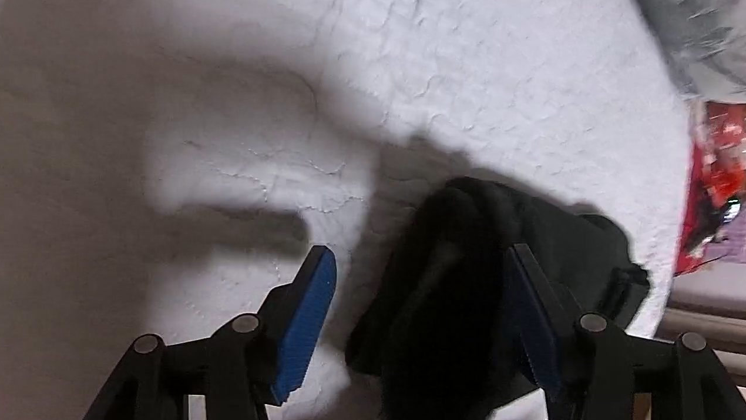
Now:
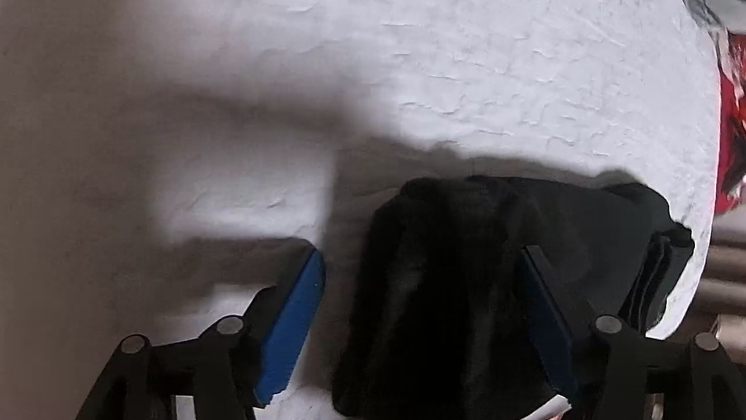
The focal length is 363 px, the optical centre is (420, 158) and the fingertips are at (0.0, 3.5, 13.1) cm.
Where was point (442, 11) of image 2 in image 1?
[471, 49]
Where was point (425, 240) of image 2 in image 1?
[466, 223]
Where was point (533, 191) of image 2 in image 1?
[529, 201]
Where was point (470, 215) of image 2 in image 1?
[503, 207]
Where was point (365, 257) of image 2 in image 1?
[405, 231]
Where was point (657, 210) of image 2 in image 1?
[620, 243]
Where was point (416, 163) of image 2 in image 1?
[440, 165]
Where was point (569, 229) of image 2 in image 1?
[548, 240]
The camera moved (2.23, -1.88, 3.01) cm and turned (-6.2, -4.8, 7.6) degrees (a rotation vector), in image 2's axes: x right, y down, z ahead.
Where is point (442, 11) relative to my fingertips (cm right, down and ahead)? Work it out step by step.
Match in image 1: (471, 49)
Lens distortion: small
With the camera's turn undone = (471, 49) rotated by (6.2, 4.8, -7.6) degrees = (487, -6)
Disparity in x = 487 - 442 = 45 px
Pixels from centre = 487 - 420 = 67 px
Depth = (focal length * move right - pixels from centre * move ahead) / disparity = (363 * 2.23 - 67 * 3.01) / 45 = (809.49 - 201.67) / 45 = 607.82 / 45 = 13.5 cm
Right of the camera ≈ 0.8 cm
Down from the camera ≈ -5.8 cm
From the fingertips = (right, down, depth) - fingertips = (0.8, -5.8, 13.5) - (0.0, 3.5, 13.1) = (0.8, -9.3, 0.4) cm
Would closing now pinch that exact spot? no
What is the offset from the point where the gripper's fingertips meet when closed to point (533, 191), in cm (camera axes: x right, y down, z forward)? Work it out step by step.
Match in image 1: (529, 201)
Lens distortion: small
With the camera's turn undone = (529, 201) rotated by (6.2, 4.8, -7.6) degrees = (565, 145)
Disparity in y = 145 - 191 = -46 px
Pixels from centre = 145 - 158 = -13 px
Depth = (focal length * move down - pixels from centre * move ahead) / disparity = (363 * (-1.88) - (-13) * 3.01) / (-46) = (-682.44 - (-39.13)) / (-46) = -643.31 / (-46) = 14.0 cm
Right of the camera = (x - centre x) * depth / focal length = (533 - 420) * 14.0 / 363 = 4.4 cm
Down from the camera = (y - centre y) * depth / focal length = (191 - 158) * 14.0 / 363 = 1.3 cm
From the fingertips = (right, down, depth) - fingertips = (4.4, 1.3, 14.0) - (0.0, 3.5, 13.1) = (4.4, -2.2, 0.9) cm
Would closing now pinch that exact spot? no
